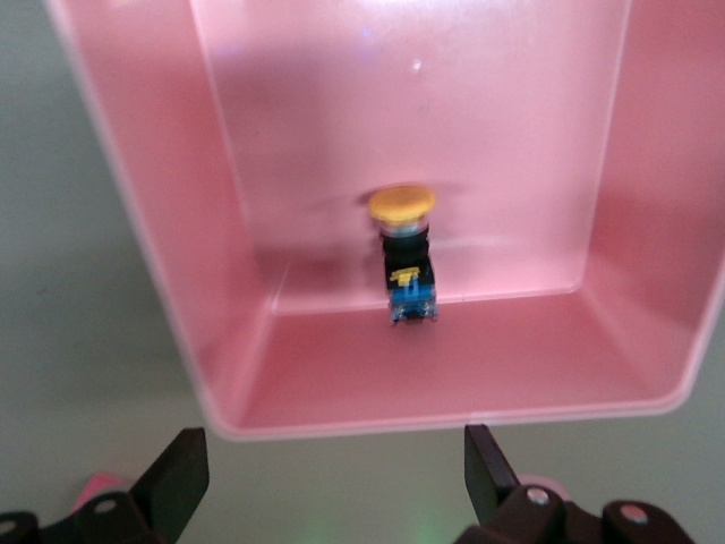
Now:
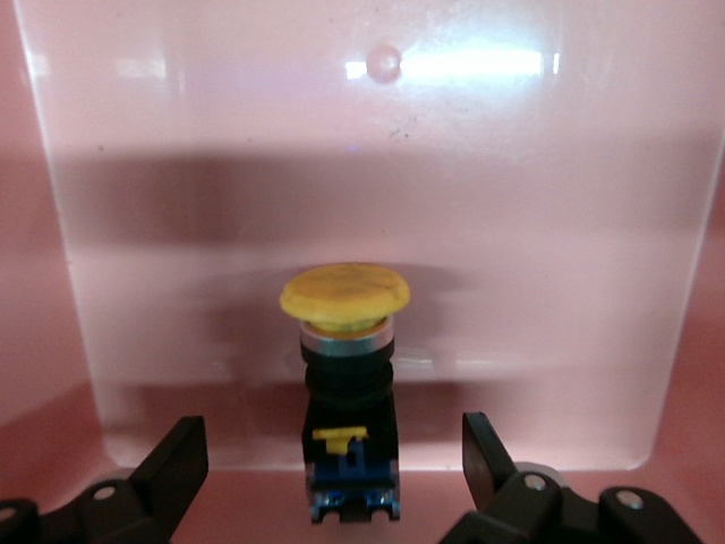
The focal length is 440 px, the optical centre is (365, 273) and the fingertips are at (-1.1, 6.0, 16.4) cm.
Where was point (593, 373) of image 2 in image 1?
[544, 236]
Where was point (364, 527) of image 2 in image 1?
[418, 327]
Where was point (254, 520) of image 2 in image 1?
[359, 328]
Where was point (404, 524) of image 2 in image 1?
[440, 324]
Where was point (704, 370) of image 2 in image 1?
[610, 227]
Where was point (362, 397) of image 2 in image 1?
[414, 257]
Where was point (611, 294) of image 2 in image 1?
[552, 188]
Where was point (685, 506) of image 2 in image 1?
[597, 307]
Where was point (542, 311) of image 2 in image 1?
[511, 202]
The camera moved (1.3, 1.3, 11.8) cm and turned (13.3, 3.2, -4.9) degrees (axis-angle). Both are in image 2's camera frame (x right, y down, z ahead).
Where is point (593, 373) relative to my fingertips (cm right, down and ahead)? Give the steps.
Same point in image 1: (544, 236)
Lens distortion: small
Corrected for the turn = (544, 236) rotated by (-13.3, -3.2, 4.9) degrees = (516, 353)
Parallax in x = 516 - 593 = -77 px
Pixels from centre = 516 - 365 = 151 px
Depth = (focal length * move right - pixels from centre * move ahead) / parallax = (440 * 1.3 - 151 * 11.8) / (-77) = (572 - 1781.8) / (-77) = -1209.8 / (-77) = 15.7 cm
Right of the camera = (x - centre x) * depth / focal length = (593 - 365) * 15.7 / 440 = 8.1 cm
Down from the camera = (y - centre y) * depth / focal length = (373 - 273) * 15.7 / 440 = 3.6 cm
From the fingertips = (right, down, depth) - fingertips = (8.1, 3.6, 15.7) - (-1.1, 6.0, 16.4) = (9.2, -2.4, -0.7) cm
Would closing now pinch that exact spot? no
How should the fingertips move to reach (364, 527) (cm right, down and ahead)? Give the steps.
Same point in image 1: (418, 327)
Lens distortion: small
Corrected for the turn = (418, 327) rotated by (-13.3, -3.2, 4.9) degrees = (386, 439)
Parallax in y = 439 - 527 = -88 px
Pixels from centre = 439 - 273 = 166 px
Depth = (focal length * move down - pixels from centre * move ahead) / parallax = (440 * 1.3 - 166 * 11.8) / (-88) = (572 - 1958.8) / (-88) = -1386.8 / (-88) = 15.8 cm
Right of the camera = (x - centre x) * depth / focal length = (364 - 365) * 15.8 / 440 = 0.0 cm
Down from the camera = (y - centre y) * depth / focal length = (527 - 273) * 15.8 / 440 = 9.1 cm
From the fingertips = (right, down, depth) - fingertips = (0.0, 9.1, 15.8) - (-1.1, 6.0, 16.4) = (1.1, 3.1, -0.6) cm
Would closing now pinch that exact spot? no
